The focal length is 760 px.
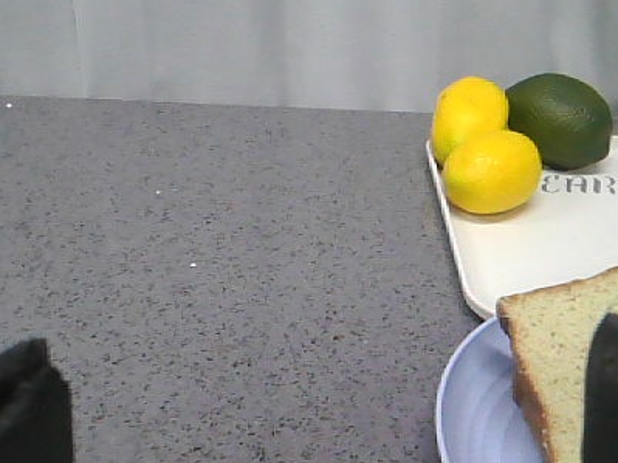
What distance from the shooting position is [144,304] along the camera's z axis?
17.00 inches

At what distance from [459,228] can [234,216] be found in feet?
0.502

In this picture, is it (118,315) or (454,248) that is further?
(454,248)

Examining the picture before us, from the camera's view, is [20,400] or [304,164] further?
[304,164]

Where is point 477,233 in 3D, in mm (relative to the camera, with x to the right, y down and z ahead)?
(113, 1, 505)

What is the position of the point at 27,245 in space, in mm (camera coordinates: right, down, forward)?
(-175, 9, 486)

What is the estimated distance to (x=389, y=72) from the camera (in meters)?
0.690

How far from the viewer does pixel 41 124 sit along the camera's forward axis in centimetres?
65.4

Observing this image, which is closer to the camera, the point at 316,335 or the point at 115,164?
the point at 316,335

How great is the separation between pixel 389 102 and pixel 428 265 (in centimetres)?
27.3

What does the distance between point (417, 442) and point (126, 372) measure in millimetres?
147

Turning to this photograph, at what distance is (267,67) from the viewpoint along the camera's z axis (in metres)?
0.690

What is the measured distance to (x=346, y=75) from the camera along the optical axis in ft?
2.270

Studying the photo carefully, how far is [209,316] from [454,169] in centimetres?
20.0

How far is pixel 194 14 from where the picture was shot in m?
0.667

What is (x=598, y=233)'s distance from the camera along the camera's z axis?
1.675 feet

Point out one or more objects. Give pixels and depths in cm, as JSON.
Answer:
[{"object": "green lime", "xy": [563, 120], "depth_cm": 56.1}]

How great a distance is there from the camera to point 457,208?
0.527m
